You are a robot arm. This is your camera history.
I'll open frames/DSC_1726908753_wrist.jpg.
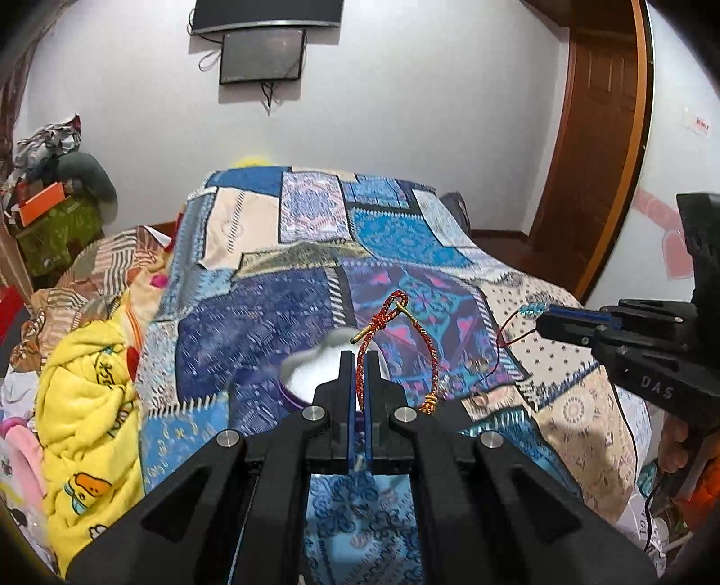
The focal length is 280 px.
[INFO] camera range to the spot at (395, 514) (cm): 15
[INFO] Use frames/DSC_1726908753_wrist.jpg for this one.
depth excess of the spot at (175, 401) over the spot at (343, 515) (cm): 8
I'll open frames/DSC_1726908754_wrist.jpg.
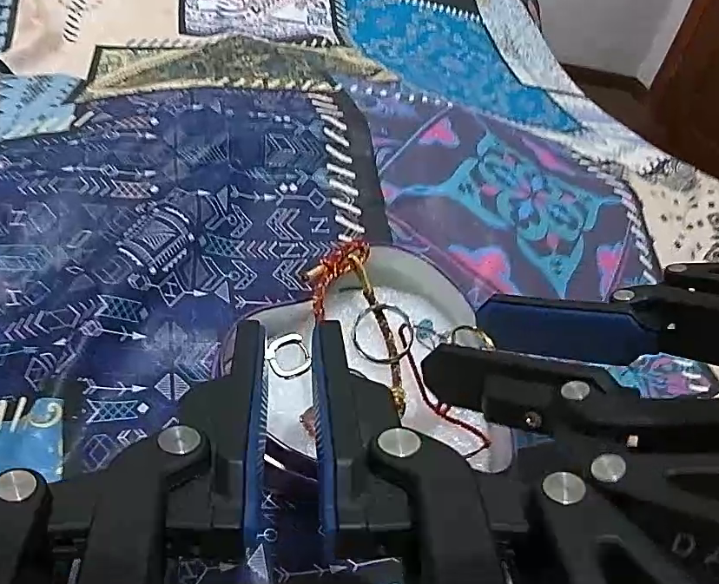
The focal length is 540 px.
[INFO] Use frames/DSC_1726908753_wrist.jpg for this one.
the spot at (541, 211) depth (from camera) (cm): 182
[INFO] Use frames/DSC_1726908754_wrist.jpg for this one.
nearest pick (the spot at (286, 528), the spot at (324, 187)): spot at (286, 528)
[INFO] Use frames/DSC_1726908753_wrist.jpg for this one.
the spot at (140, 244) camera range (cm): 71
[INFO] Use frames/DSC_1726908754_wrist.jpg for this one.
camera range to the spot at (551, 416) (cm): 11
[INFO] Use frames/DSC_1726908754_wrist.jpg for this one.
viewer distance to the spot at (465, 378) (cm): 14
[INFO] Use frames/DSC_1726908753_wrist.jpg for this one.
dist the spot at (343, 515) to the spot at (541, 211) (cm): 236
